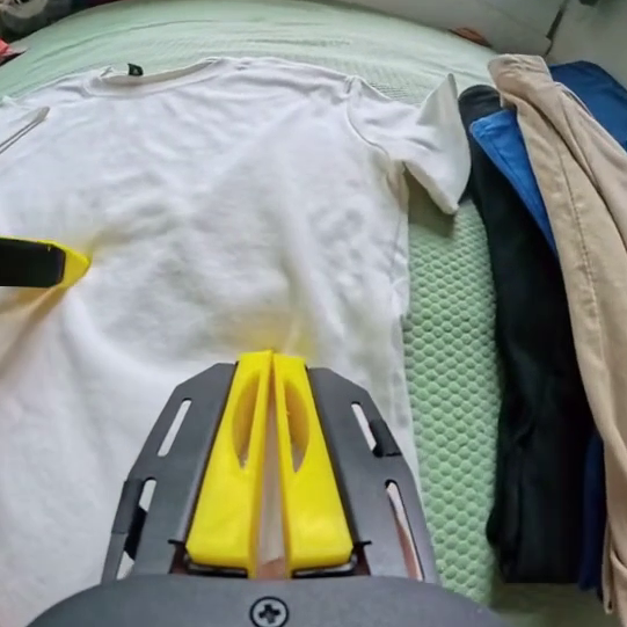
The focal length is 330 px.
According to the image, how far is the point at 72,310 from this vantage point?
172 millimetres

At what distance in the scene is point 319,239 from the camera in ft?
0.720

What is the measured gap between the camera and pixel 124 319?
6.86 inches

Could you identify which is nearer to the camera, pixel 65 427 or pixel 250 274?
pixel 65 427

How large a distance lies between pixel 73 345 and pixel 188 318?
7.3cm

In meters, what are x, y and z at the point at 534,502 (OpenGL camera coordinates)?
(0.116, -0.090, -0.126)

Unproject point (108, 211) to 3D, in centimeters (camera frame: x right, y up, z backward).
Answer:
(-15.4, 8.4, -21.5)

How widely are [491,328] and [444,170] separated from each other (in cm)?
17.1

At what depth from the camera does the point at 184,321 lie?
0.588 feet

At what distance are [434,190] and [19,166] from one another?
15.91 inches

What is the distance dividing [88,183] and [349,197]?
0.717 ft

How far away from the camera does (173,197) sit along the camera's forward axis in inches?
8.97

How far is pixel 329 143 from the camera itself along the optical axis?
29.1 centimetres

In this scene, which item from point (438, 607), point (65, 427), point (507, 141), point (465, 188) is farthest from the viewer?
point (465, 188)

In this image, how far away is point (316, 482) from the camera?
6.8cm

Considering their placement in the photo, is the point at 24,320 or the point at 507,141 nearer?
the point at 24,320

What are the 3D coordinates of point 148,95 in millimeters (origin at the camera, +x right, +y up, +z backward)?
(-180, 260, -306)

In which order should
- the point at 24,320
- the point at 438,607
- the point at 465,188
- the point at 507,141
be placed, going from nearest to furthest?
the point at 438,607, the point at 24,320, the point at 507,141, the point at 465,188

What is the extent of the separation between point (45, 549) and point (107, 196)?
0.250 m

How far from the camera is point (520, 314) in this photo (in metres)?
0.184

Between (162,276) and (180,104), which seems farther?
(180,104)

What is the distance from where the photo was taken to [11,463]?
0.117m

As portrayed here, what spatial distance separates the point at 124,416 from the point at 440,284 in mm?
213
